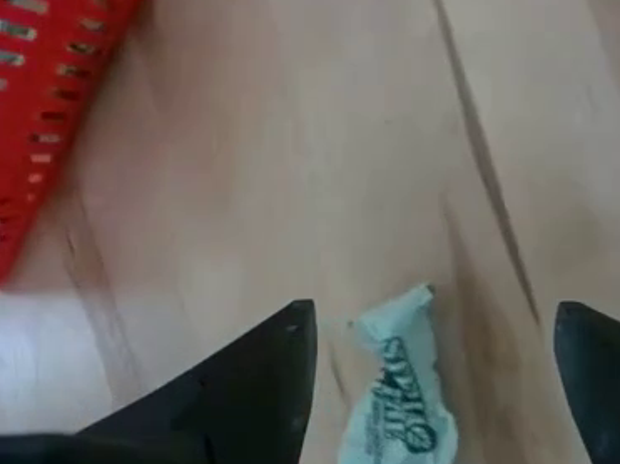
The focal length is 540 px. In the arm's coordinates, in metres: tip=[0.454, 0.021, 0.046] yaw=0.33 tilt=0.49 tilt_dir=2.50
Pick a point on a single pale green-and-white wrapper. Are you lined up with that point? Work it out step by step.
Single pale green-and-white wrapper: at (398, 396)
Where the gripper would land: (463, 310)
Gap right in the picture ~ -0.014 m
Gap up in the picture ~ -0.020 m
Picture right, in the arm's axes = (cos(yaw), sin(yaw)) = (cos(0.33), sin(0.33)) = (0.946, 0.324)
Picture up, in the arm's axes = (-sin(yaw), cos(yaw)) = (-0.324, 0.946)
Move = gap right * picture right + gap up * picture up = -0.014 * (0.946, 0.324) + (-0.020) * (-0.324, 0.946) = (-0.007, -0.023) m
New position = tip + move = (0.454, 0.021) + (-0.007, -0.023) = (0.447, -0.002) m
Length of the move = sqrt((-0.007)**2 + (-0.023)**2) = 0.024 m
Lined up (within 0.02 m)? 0.024 >= 0.02, so no
